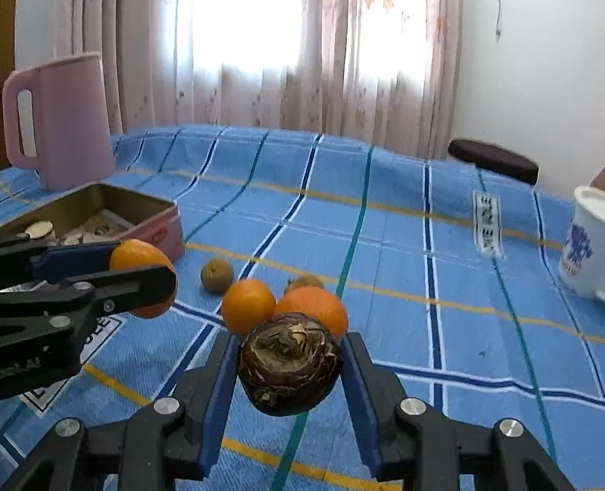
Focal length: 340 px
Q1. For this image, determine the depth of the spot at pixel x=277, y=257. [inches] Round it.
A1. 12in

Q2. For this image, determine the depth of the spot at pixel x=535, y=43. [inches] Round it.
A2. 62in

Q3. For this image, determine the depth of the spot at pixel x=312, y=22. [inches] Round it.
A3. 48in

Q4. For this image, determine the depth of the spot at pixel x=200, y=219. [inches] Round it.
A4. 14in

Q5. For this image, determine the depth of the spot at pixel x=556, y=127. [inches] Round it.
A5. 67in

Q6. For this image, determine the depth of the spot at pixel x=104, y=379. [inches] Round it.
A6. 7in

